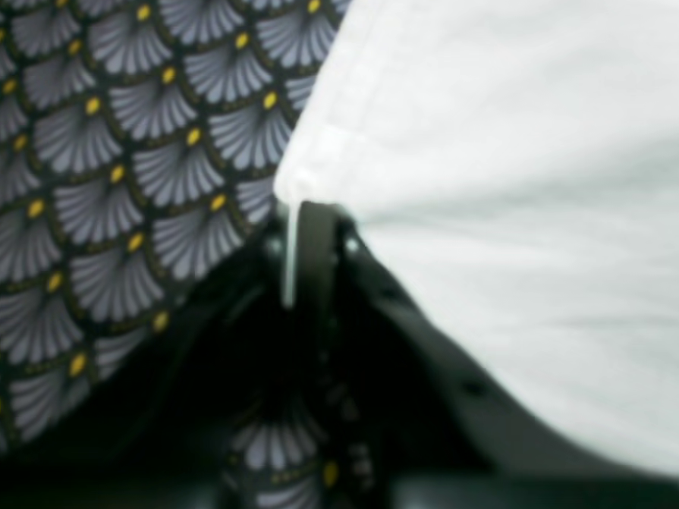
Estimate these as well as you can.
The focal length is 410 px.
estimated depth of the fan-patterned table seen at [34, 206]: 12.9 cm
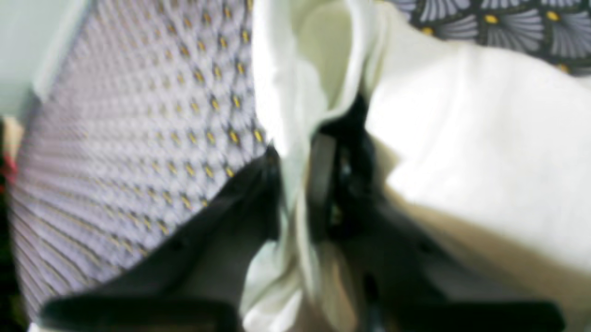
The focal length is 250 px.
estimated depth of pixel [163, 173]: 23.8 cm
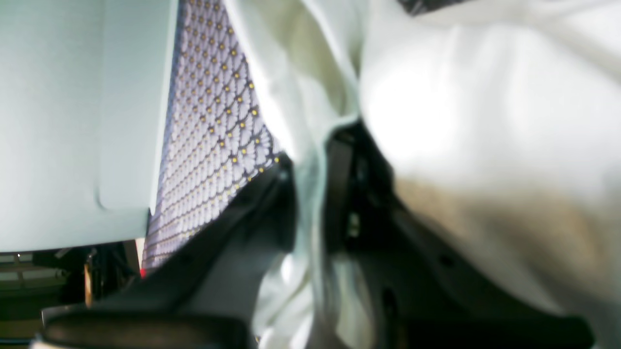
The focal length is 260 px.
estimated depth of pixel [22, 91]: 47.2 cm
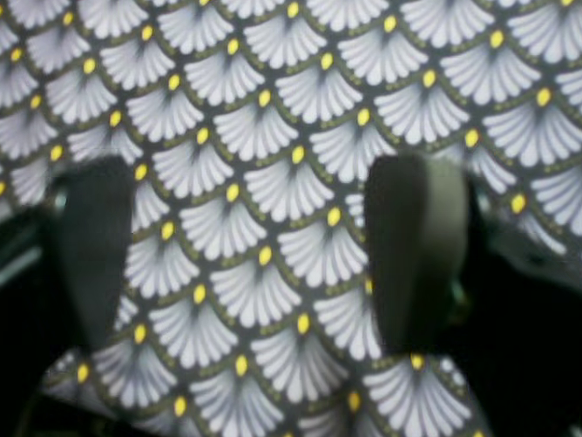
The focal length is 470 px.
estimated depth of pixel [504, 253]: 7.8 cm
